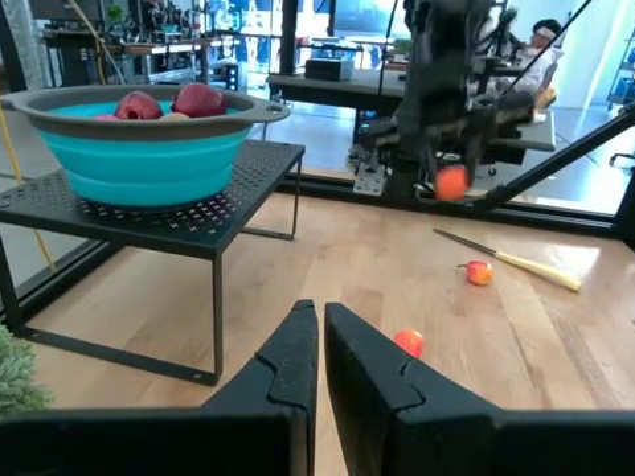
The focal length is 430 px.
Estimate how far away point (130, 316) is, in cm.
44.5
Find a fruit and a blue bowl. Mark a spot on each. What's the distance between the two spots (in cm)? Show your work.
Fruit: at (139, 107), depth ≈ 39.7 cm
Blue bowl: at (143, 164), depth ≈ 30.7 cm
Gap across the image ≈ 7.7 cm
Depth gap = 39.7 - 30.7 = 9.0 cm
Total distance = sqrt(gap across the image^2 + depth gap^2) = sqrt(7.7^2 + 9.0^2) = 11.8 cm
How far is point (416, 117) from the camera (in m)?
0.496
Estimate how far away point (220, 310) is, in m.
0.338
